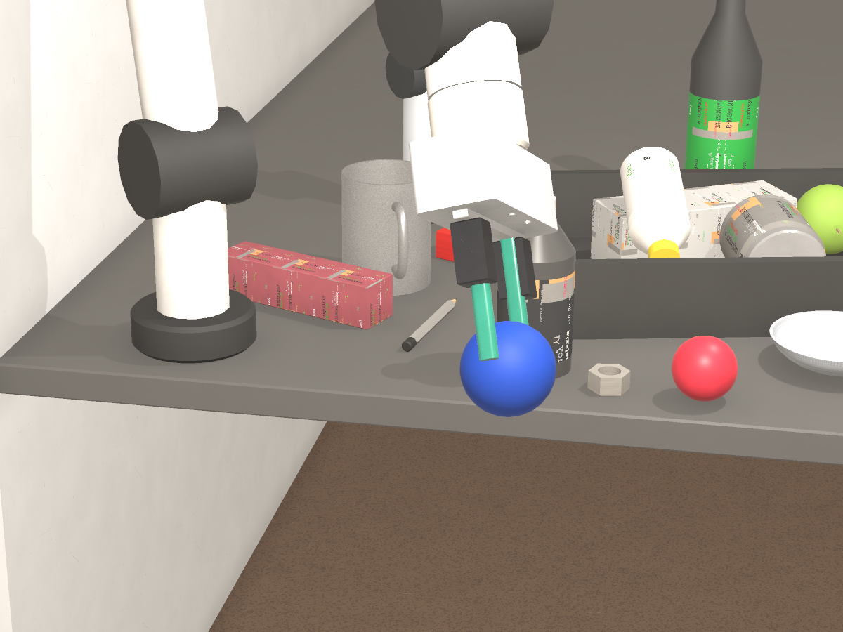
Query: Between the mug at (385, 223) and the ball at (704, 368), what's closest to the camera?
Result: The ball
Query: i need the depth for the pencil at (428, 325)
Result: ~1.71 meters
Query: I want to know how far the nut at (609, 379) is from the camera.
Result: ~1.57 meters
Query: From where this photo was taken, how far away is point (141, 128)?
Result: ~1.58 meters
Query: How far into the scene is point (368, 554), counting from the camera?
Result: ~2.60 meters
Query: the depth at point (807, 211)?
Result: ~1.89 meters
